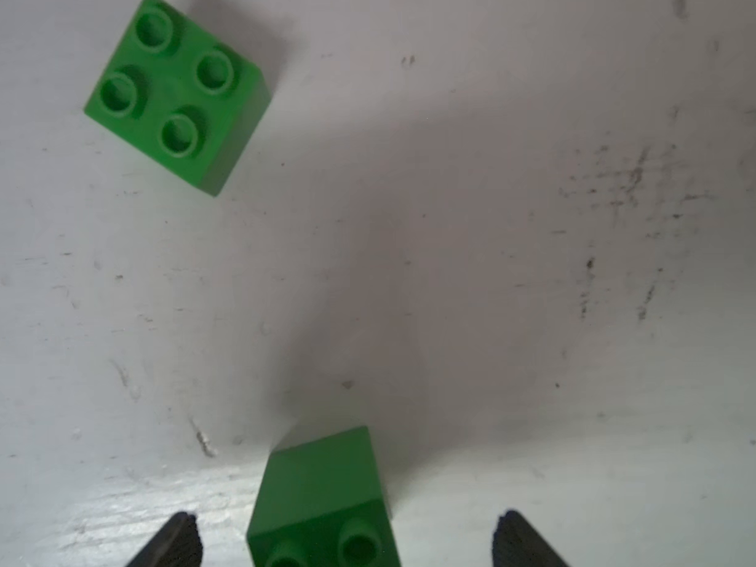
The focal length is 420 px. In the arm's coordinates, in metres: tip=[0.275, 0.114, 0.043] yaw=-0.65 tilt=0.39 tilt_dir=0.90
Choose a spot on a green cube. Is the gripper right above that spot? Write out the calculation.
Green cube: pixel (330, 546)
Going straight down, the gripper lands at: (349, 534)
Error right in the image ≈ -0.004 m
Error up in the image ≈ 0.001 m
Image right, in the arm's axes = (cos(yaw), sin(yaw)) = (cos(-0.65), sin(-0.65)) = (0.796, -0.605)
Image up, in the arm's axes = (-sin(yaw), cos(yaw)) = (0.605, 0.796)
Move = error right × image right + error up × image up = -0.004 × (0.796, -0.605) + 0.001 × (0.605, 0.796) = (-0.003, 0.003) m
Goal = tip + move = (0.275, 0.114) + (-0.003, 0.003) = (0.272, 0.117) m
Distance to move = √((-0.003)² + 0.003²) = 0.004 m
Lined up (within 0.02 m)? 0.004 < 0.02, so yes
